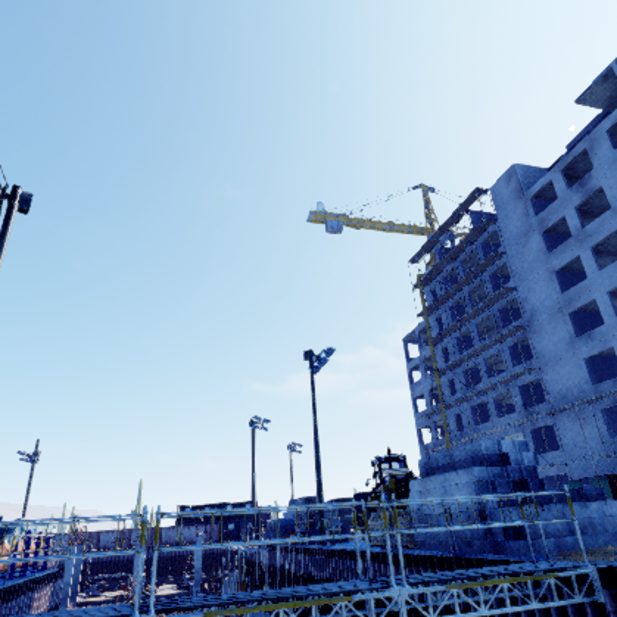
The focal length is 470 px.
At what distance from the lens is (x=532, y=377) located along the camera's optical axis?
4318cm

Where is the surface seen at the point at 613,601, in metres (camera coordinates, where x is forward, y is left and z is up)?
(8.73, -5.52, -5.27)

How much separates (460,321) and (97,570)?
180 feet

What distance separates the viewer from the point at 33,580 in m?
16.1

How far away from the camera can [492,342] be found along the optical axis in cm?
4691

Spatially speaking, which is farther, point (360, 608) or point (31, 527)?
point (360, 608)

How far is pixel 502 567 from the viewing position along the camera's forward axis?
9.52 m

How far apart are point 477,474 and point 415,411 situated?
50.9 m

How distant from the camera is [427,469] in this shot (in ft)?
57.0

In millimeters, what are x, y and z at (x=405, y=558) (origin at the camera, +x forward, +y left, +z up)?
(15905, -3225, -8231)

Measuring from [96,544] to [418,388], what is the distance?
48.0m

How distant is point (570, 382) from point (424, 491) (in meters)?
28.8

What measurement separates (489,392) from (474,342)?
5672 mm

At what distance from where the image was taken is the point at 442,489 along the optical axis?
15.3m

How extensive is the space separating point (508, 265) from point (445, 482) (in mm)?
36738

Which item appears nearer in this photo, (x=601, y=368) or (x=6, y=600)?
(x=6, y=600)

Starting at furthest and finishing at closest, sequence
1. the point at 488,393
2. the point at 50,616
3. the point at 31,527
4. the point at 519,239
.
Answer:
the point at 488,393 > the point at 519,239 > the point at 31,527 > the point at 50,616

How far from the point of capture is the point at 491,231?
49.8 metres

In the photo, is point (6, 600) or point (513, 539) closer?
point (513, 539)

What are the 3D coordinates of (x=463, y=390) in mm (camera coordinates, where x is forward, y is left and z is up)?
(53219, -17392, -9138)

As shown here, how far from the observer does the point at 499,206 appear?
48616 mm

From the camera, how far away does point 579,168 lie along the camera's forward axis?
41737 millimetres

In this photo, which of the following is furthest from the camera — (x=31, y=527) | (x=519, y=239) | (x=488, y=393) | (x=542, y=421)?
(x=488, y=393)
